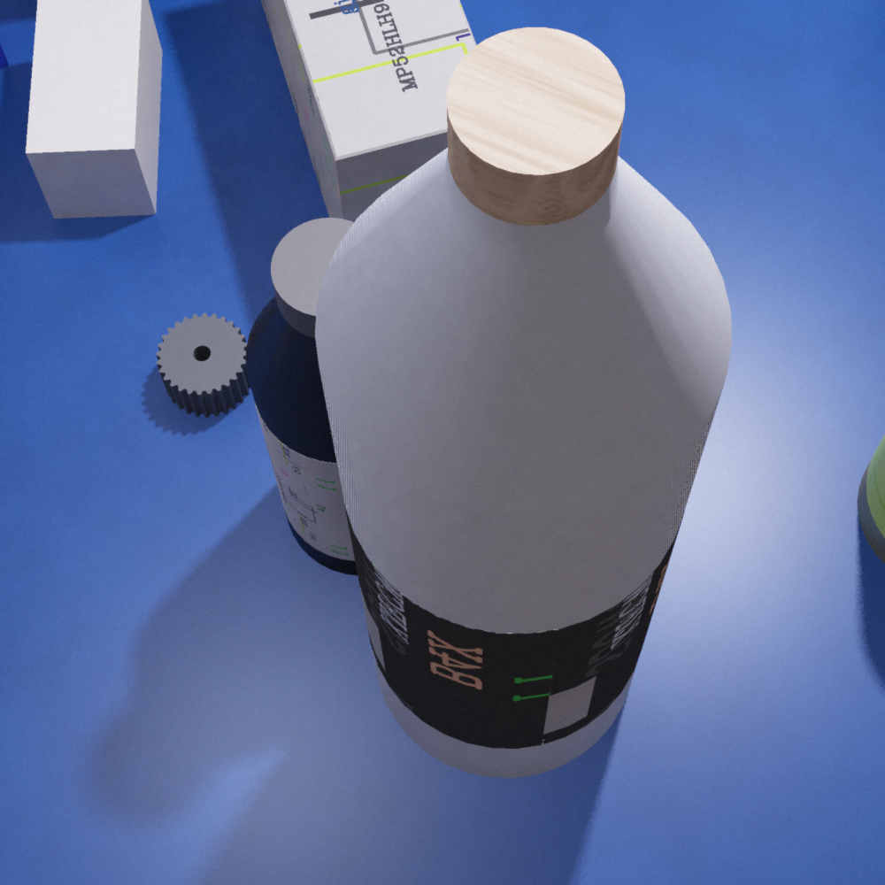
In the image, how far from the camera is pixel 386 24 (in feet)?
1.842

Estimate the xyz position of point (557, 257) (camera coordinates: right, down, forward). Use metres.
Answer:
(0.021, -0.033, 0.297)

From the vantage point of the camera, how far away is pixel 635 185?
0.314 metres

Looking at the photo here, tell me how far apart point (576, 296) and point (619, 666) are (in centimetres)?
19.4

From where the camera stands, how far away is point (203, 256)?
0.628 metres

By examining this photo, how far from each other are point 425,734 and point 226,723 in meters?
0.072

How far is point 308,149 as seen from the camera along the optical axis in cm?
64.3

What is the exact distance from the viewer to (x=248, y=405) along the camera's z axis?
1.976ft

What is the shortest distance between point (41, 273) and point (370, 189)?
14.4 centimetres

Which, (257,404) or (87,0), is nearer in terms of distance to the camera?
(257,404)

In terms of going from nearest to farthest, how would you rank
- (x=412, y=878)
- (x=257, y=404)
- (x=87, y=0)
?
(x=257, y=404) < (x=412, y=878) < (x=87, y=0)

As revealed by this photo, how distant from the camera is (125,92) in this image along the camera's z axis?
23.86 inches

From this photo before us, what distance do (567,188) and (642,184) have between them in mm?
47

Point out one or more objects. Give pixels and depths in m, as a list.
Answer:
- gear (204, 365): 0.588 m
- bottle (519, 409): 0.317 m

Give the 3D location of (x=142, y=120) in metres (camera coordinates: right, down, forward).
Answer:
(-0.111, -0.119, 0.616)

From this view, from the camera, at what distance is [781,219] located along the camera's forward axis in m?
0.631

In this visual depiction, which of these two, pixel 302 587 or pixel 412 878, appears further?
pixel 302 587

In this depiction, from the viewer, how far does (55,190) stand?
619 millimetres
